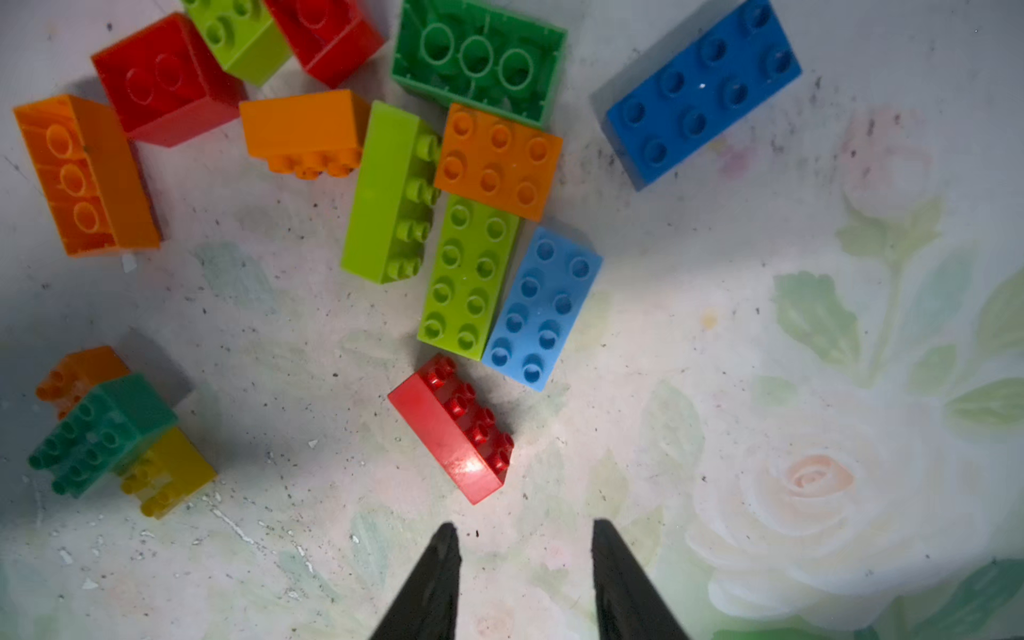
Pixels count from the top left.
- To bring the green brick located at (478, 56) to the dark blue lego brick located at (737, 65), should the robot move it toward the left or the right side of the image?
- right
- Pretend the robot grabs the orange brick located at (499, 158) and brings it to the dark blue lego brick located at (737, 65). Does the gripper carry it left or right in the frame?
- right
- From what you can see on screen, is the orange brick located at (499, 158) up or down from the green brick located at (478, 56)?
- down
